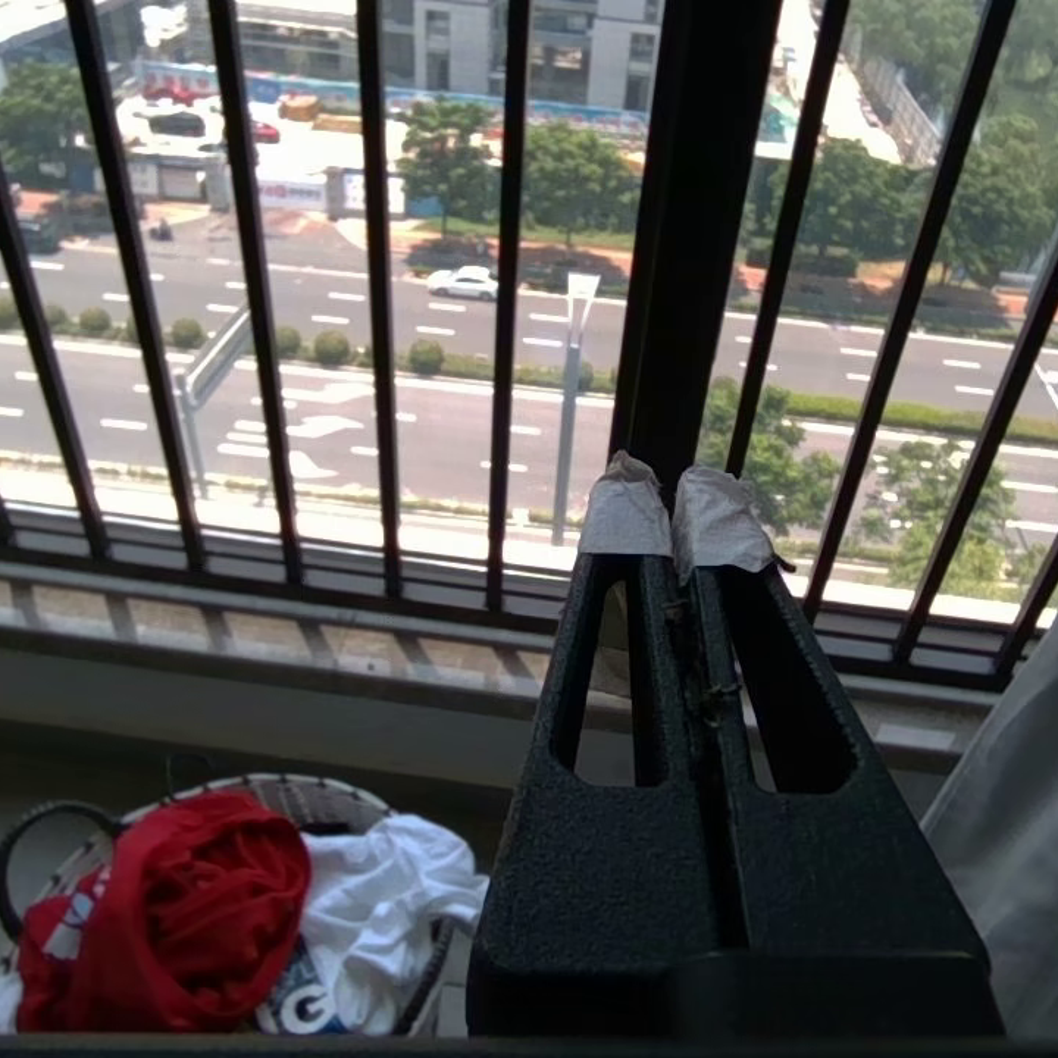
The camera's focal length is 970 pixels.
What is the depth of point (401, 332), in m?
1.021
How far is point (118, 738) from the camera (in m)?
1.323
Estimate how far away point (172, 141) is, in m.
0.919
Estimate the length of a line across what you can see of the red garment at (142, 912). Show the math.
Real size ~ 22.3 cm
Edges: (27, 913), (301, 911)
Size in pixels = sqrt((301 - 27)**2 + (913 - 911)**2) = 274 px
